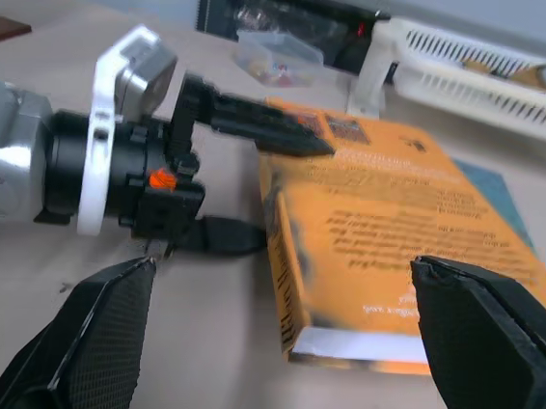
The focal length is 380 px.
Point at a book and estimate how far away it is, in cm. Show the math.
Pixel: (351, 214)
Opposite edges: (267, 228), (544, 267)
Apparent span = sqrt((544 - 267)^2 + (267 - 228)^2) = 280 px
Physical span: about 17.4 cm
Depth = focal length * physical span / apparent span = 380 * 17.4 / 280 = 23.6 cm
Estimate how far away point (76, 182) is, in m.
0.174
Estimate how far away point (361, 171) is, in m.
0.276
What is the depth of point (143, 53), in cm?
19.7
